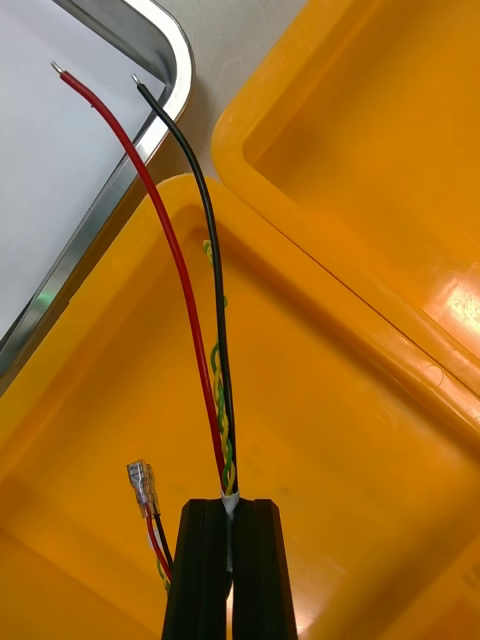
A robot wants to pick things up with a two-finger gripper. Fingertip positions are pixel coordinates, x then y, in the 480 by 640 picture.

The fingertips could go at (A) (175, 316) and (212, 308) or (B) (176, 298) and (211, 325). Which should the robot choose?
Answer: A

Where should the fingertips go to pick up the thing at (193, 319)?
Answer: [[172, 315], [215, 307]]

